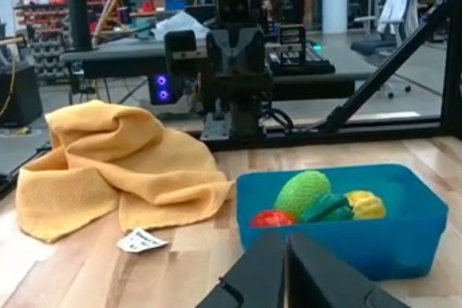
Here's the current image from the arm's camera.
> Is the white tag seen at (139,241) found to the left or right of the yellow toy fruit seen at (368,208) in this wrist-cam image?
left
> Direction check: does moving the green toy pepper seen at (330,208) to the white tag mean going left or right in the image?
left
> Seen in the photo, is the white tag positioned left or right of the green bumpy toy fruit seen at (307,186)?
left
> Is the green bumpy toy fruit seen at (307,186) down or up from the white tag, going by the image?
up
